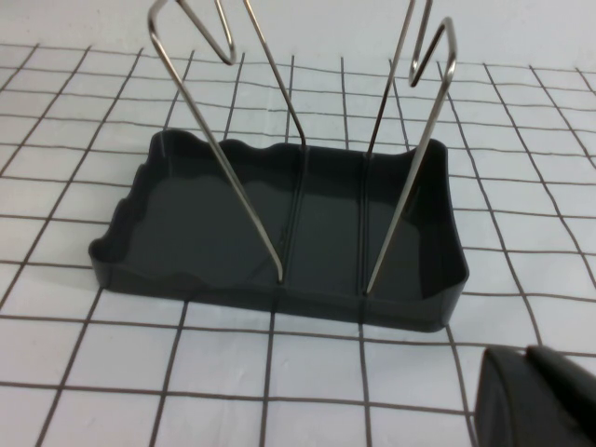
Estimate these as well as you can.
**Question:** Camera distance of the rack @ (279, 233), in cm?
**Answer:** 37.0cm.

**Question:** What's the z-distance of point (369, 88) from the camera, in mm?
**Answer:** 523mm.

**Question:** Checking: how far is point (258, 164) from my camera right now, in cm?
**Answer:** 41.3cm.

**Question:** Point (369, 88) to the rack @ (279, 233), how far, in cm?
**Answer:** 21.8cm.

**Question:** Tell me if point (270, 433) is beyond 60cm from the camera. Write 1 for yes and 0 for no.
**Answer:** 0

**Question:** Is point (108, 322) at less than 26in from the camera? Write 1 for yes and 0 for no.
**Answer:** 1

